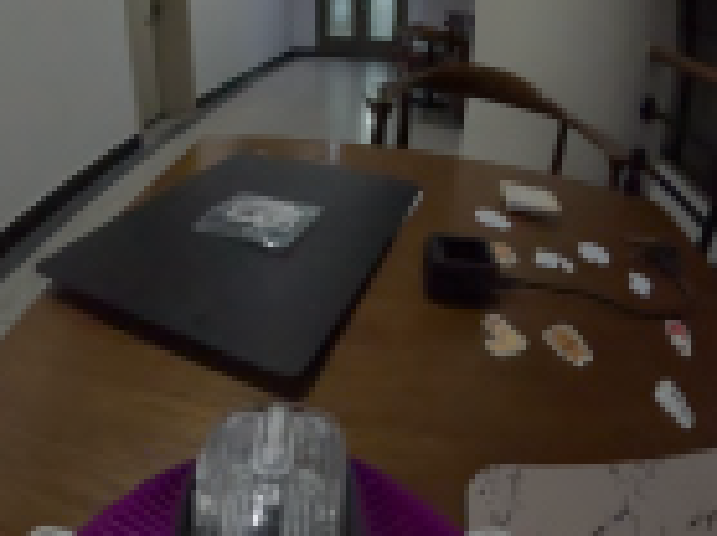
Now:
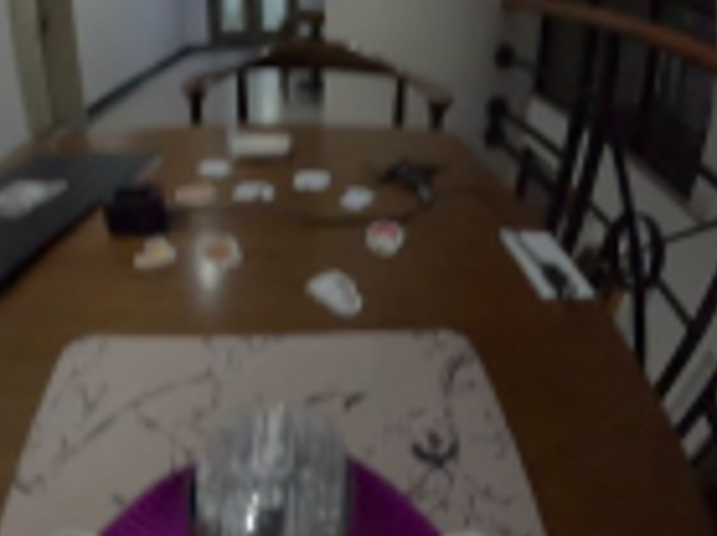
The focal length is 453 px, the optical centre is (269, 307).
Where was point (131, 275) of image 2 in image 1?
[493, 368]
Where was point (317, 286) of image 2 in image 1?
[660, 396]
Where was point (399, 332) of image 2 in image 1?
out of view
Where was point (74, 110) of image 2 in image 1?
[184, 102]
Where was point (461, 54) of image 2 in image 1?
[611, 100]
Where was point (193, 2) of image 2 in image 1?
[301, 6]
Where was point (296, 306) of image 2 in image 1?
[657, 422]
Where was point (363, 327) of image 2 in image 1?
[701, 445]
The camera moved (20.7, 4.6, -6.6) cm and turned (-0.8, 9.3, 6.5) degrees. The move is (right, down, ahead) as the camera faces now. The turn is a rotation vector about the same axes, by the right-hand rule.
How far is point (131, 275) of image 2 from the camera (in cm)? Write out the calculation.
Match in image 1: (493, 368)
Lens distortion: too large to triangulate
Estimated depth ≈ 34.2 cm
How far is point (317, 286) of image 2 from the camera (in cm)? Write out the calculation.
Match in image 1: (660, 396)
Lens distortion: too large to triangulate
Estimated depth ≈ 32.6 cm
